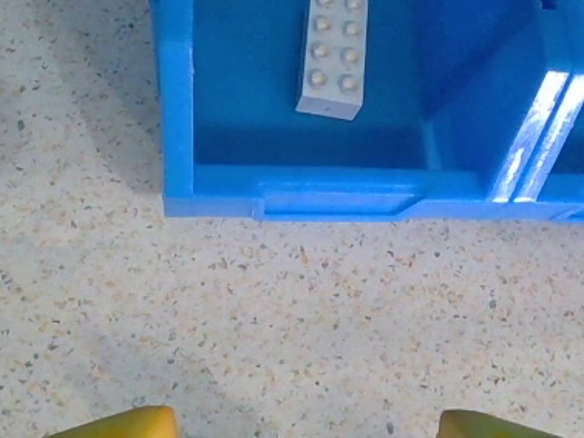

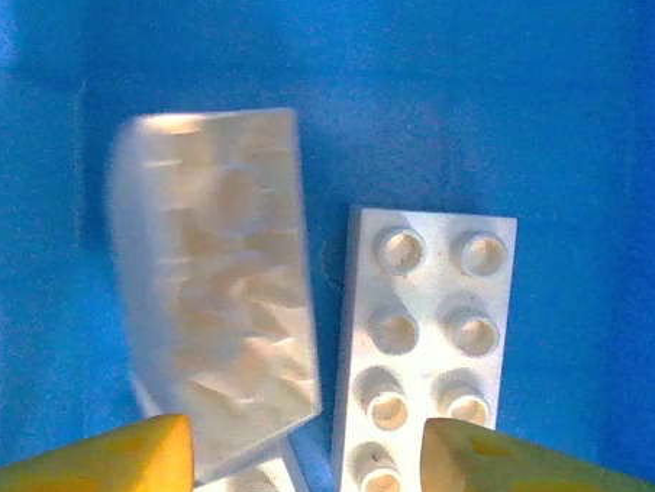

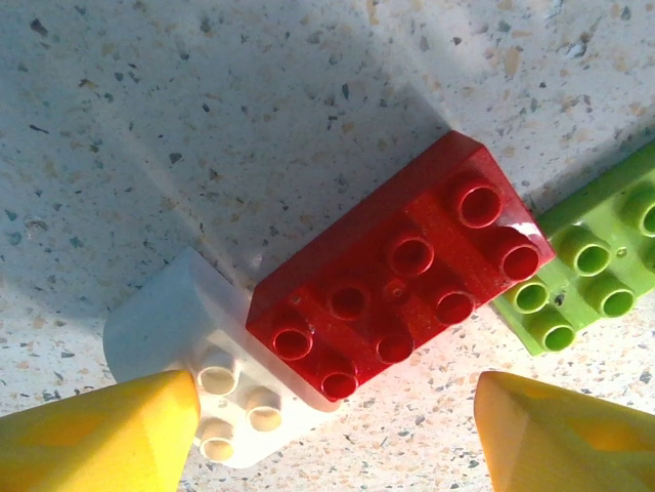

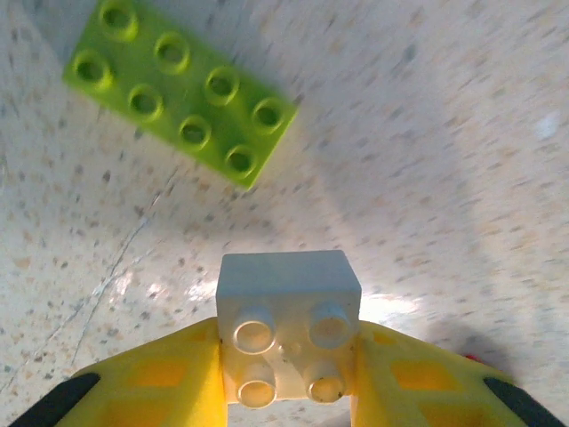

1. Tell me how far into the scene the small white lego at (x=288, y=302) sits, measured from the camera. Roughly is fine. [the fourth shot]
8 centimetres
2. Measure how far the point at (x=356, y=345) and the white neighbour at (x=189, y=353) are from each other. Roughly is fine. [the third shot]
4 centimetres
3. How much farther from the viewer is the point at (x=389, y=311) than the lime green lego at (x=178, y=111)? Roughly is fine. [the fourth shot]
4 centimetres
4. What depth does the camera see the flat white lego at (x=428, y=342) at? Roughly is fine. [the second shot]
11 centimetres
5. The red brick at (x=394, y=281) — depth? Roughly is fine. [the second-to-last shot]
9 centimetres
